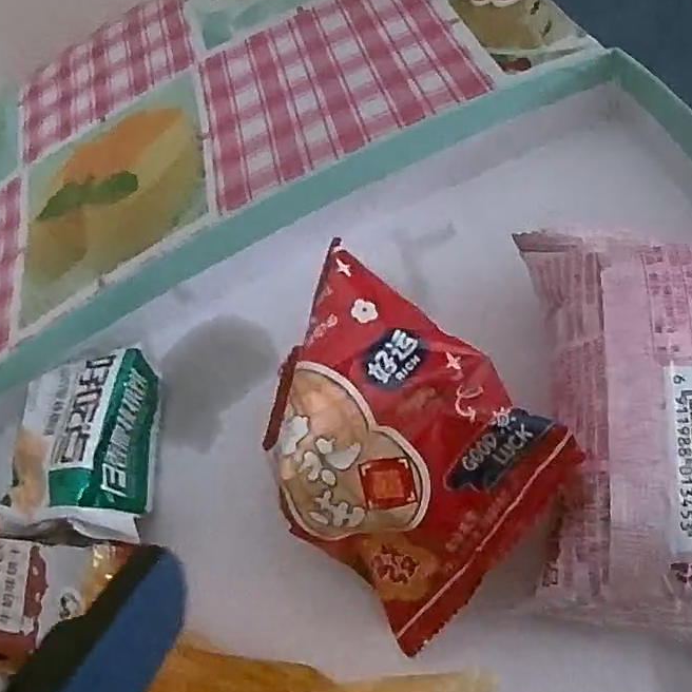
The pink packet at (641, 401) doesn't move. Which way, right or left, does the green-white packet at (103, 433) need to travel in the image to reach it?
right
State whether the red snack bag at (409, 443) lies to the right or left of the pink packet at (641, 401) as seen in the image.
left
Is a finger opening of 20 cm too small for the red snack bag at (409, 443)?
no
